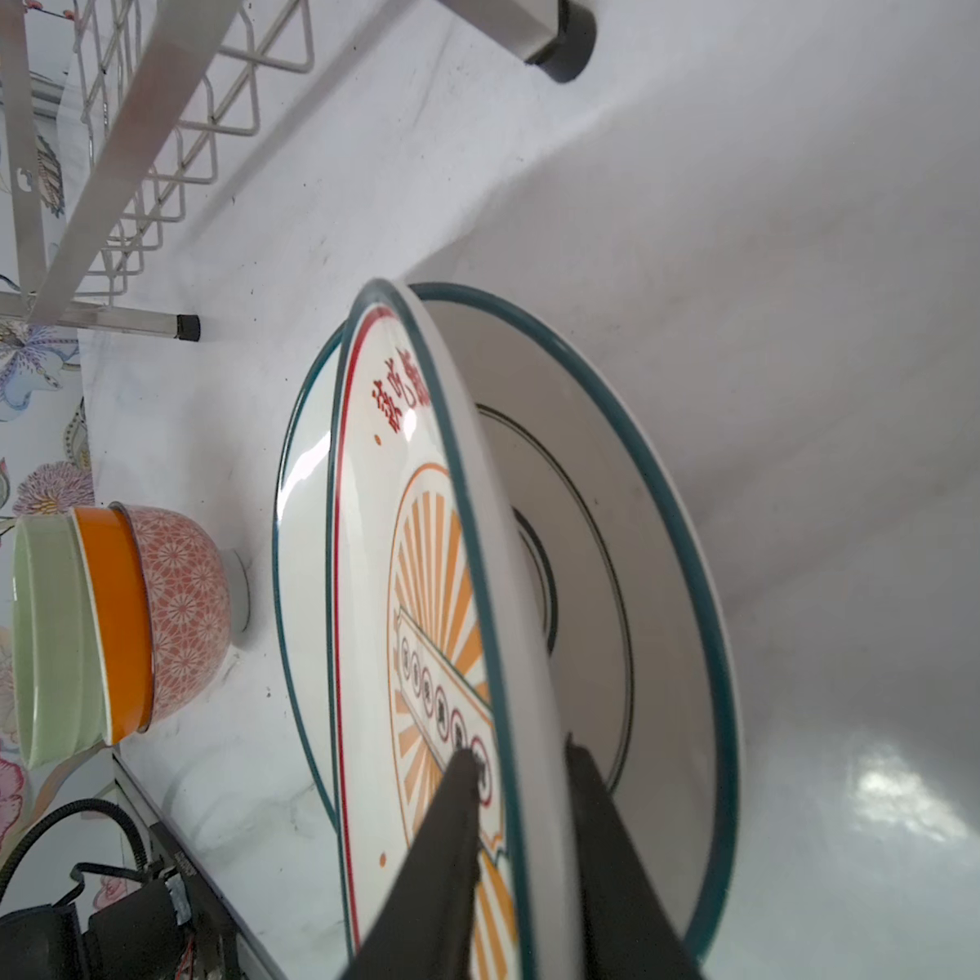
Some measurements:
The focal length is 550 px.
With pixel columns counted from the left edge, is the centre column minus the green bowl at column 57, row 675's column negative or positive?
Positive.

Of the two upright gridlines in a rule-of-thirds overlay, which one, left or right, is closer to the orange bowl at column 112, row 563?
Left.

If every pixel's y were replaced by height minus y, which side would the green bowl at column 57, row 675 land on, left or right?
Left.

